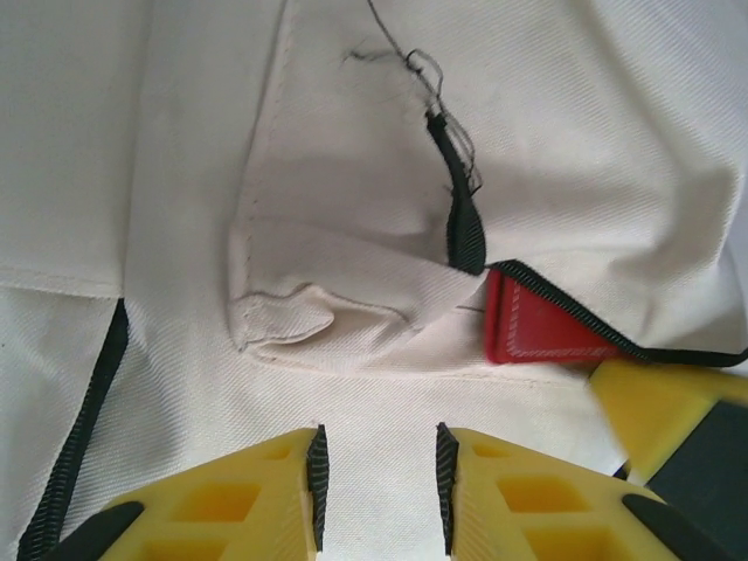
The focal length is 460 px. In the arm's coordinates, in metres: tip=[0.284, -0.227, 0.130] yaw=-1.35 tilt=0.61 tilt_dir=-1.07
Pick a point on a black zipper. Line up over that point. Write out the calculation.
Black zipper: pixel (42, 532)
Where the gripper would land: (289, 363)
Gap right in the picture ≈ -0.067 m
Gap up in the picture ≈ -0.037 m
Picture right, in the arm's axes = (cos(yaw), sin(yaw)) = (cos(-1.35), sin(-1.35)) = (0.219, -0.976)
Picture up, in the arm's axes = (-sin(yaw), cos(yaw)) = (0.976, 0.219)
Move = gap right × picture right + gap up × picture up = -0.067 × (0.219, -0.976) + (-0.037) × (0.976, 0.219) = (-0.051, 0.057) m
New position = tip + move = (0.284, -0.227) + (-0.051, 0.057) = (0.233, -0.170) m
Distance to move = √((-0.051)² + 0.057²) = 0.076 m
Lined up to begin with (within 0.02 m)? 0.076 ≥ 0.02, so no
